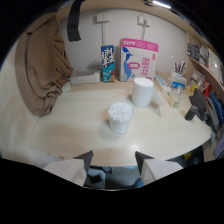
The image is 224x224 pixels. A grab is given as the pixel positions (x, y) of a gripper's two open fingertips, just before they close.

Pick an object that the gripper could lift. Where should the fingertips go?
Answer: [[106, 114], [134, 116]]

